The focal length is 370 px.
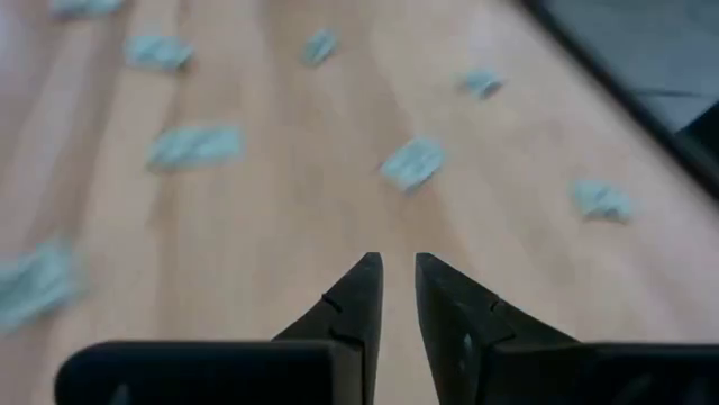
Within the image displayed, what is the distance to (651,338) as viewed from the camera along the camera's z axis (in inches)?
9.69

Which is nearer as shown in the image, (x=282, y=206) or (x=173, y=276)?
(x=173, y=276)

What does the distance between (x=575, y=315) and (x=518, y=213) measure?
0.281 ft

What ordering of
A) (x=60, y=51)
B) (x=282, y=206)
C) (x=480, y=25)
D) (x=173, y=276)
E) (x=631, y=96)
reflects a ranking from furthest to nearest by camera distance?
(x=480, y=25), (x=631, y=96), (x=60, y=51), (x=282, y=206), (x=173, y=276)

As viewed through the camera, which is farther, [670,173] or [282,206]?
[670,173]

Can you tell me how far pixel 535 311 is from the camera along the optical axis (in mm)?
239

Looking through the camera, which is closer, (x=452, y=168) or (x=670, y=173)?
(x=452, y=168)

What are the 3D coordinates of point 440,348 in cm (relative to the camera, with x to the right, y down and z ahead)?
(1.8, 3.2, 8.2)

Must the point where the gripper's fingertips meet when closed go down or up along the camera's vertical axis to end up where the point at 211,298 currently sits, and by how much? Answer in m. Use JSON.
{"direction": "down", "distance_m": 0.032}

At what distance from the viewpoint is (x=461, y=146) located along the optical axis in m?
0.330

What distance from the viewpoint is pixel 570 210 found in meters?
0.308

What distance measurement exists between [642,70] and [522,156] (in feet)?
10.526

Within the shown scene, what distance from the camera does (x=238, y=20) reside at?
1.238ft

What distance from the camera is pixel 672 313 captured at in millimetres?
263

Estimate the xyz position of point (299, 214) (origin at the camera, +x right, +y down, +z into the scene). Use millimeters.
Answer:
(-41, 6, 246)

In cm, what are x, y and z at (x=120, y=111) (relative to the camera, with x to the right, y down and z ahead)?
(-17.6, -6.9, 26.6)

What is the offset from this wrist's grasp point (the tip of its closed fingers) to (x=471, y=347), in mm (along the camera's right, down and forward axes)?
(9, 7, -43)

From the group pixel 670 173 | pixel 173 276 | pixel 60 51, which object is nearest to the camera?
pixel 173 276

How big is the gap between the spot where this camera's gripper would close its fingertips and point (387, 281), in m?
0.123

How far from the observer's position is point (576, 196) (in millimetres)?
321

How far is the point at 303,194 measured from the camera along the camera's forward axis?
0.257 metres

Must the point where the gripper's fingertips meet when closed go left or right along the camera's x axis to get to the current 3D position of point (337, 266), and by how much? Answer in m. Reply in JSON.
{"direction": "left", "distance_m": 0.025}

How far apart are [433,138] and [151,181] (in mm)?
225

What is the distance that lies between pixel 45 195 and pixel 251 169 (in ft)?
0.393

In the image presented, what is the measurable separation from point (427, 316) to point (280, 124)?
0.782ft

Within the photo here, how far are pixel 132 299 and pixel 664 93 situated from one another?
344.6 cm

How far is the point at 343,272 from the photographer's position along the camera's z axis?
22.6 centimetres
